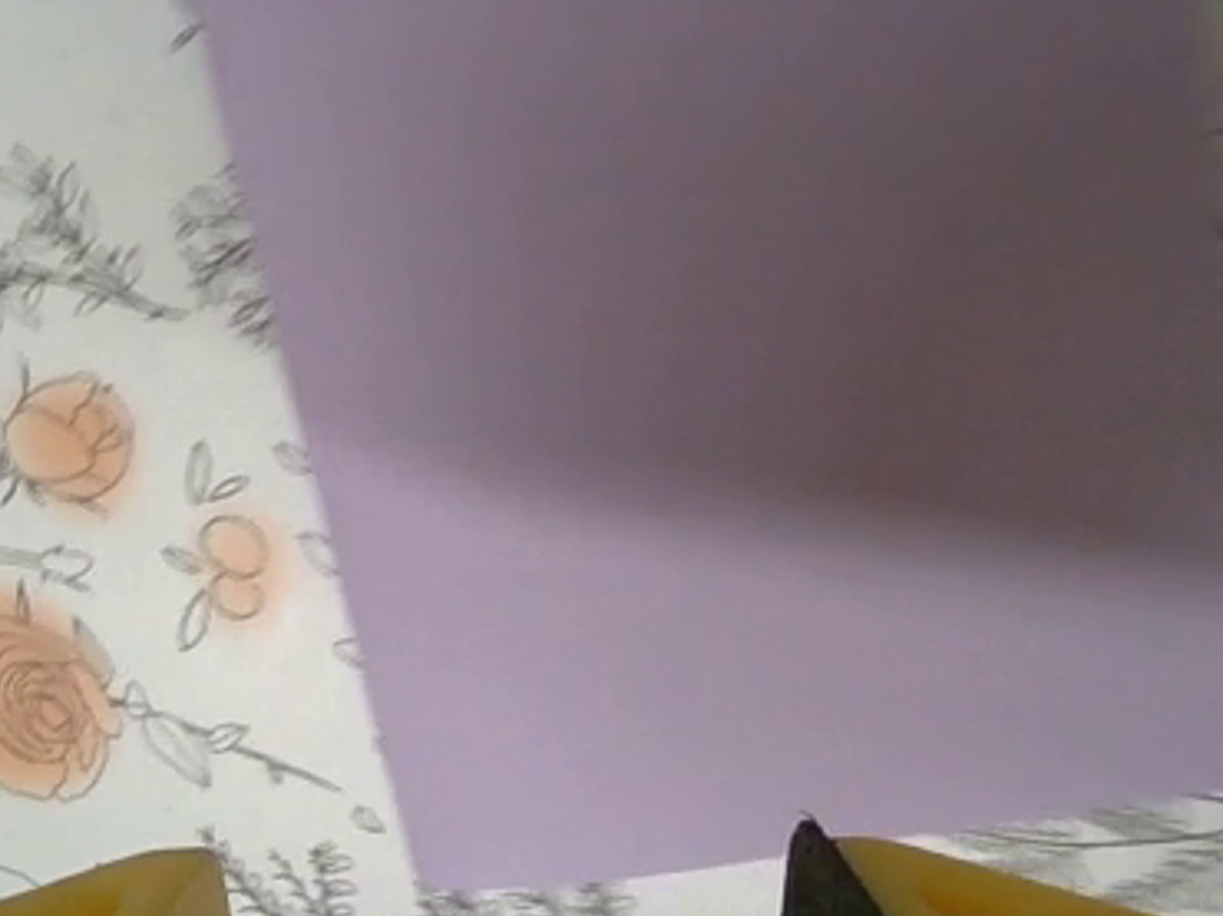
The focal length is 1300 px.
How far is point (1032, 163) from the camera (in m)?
0.128
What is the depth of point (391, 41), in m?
0.144
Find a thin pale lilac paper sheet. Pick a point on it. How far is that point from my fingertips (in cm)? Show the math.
Where the fingertips would meet: at (518, 901), depth: about 9.3 cm
Thin pale lilac paper sheet: at (702, 14), depth: about 13.4 cm
Forward = object depth - fingertip depth = 13.4 - 9.3 = 4.1 cm
Right of the fingertips: about 2.0 cm
Down from the fingertips: about -7.6 cm
Distance = sqrt(forward^2 + right^2 + down^2) = sqrt(4.1^2 + 2.0^2 + (-7.6)^2) = 8.9 cm
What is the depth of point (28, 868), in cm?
18.2
